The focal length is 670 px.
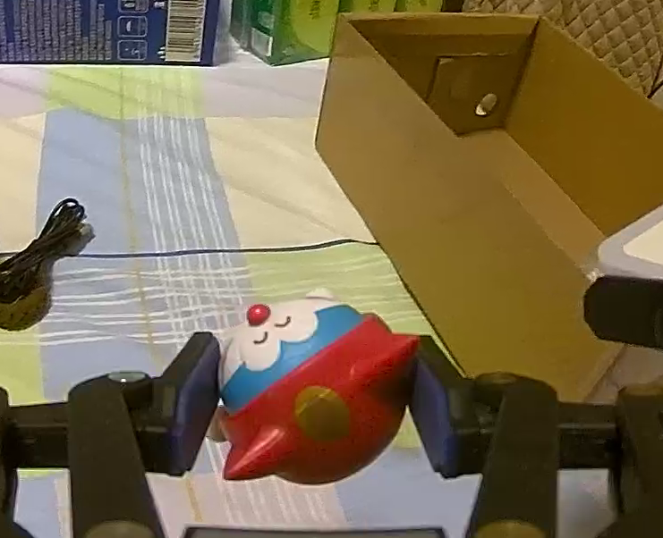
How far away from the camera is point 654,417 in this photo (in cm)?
8.7

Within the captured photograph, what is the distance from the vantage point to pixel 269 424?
133mm

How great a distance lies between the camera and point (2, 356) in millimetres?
368

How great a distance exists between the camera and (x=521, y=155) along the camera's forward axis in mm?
625

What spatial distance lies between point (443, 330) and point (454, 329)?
0.014 m

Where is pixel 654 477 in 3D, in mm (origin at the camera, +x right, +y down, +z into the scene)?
(39, 26, 72)

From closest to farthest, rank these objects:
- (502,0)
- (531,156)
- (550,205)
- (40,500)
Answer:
(40,500), (550,205), (531,156), (502,0)

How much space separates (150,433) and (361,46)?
41.0 centimetres

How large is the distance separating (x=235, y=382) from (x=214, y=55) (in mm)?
592

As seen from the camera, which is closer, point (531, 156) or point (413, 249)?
point (413, 249)

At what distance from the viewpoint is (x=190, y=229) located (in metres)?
0.476

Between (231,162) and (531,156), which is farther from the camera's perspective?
(531,156)

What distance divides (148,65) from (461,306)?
41.0 cm

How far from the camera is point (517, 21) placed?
1.828 ft

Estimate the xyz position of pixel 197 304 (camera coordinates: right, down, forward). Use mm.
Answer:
(-87, 24, 429)

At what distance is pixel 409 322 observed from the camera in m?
0.455

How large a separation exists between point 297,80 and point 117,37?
7.36 inches

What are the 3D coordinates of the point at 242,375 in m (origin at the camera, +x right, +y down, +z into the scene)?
(-0.019, 0.023, 0.140)

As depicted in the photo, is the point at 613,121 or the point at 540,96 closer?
the point at 613,121

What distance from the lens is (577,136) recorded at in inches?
22.22

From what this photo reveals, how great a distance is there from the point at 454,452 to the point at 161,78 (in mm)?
583

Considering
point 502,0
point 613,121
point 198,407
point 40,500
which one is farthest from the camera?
point 502,0

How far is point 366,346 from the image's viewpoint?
0.139 metres
